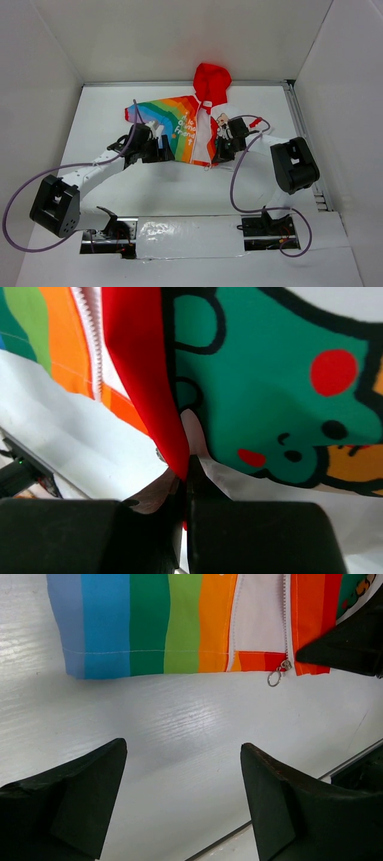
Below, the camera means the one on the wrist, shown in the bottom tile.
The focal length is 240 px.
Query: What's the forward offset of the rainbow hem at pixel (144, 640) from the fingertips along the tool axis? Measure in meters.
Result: ~0.091 meters
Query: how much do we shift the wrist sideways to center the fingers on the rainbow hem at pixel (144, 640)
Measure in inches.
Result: left: 1.3 inches
